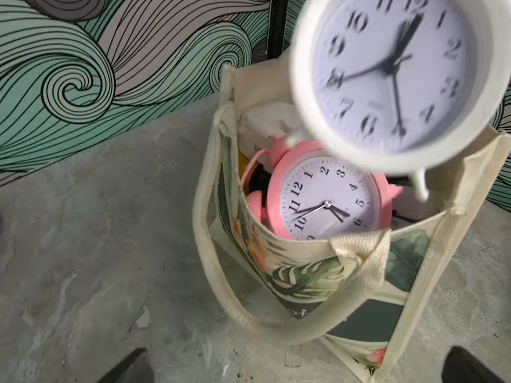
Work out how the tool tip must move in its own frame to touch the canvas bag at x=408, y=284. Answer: 0.087 m right / 0.084 m down / 0.117 m forward
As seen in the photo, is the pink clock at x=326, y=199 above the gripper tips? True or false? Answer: true
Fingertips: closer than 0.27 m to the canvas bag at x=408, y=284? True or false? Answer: true
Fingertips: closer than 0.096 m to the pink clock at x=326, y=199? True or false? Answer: false
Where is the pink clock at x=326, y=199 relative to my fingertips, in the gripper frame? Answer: 0.024 m right / 0.039 m down / 0.164 m forward
